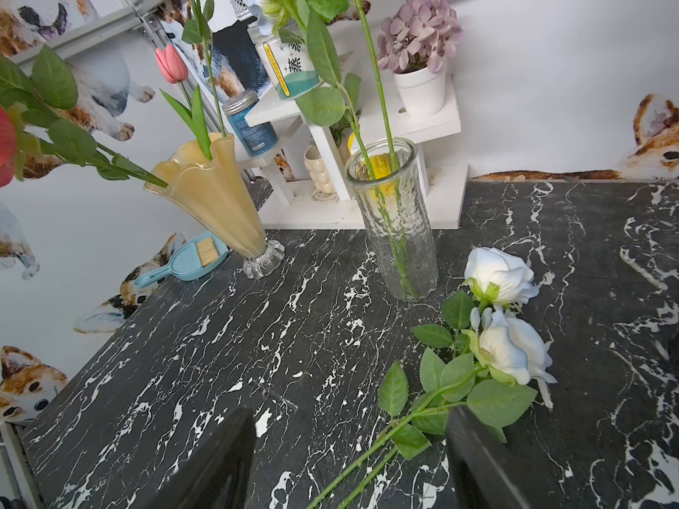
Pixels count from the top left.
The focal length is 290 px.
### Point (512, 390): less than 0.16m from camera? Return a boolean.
false

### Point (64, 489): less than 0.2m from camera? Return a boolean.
false

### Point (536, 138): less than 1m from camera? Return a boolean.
true

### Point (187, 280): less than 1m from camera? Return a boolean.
true

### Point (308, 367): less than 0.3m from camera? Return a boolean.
false

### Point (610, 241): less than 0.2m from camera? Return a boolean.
false

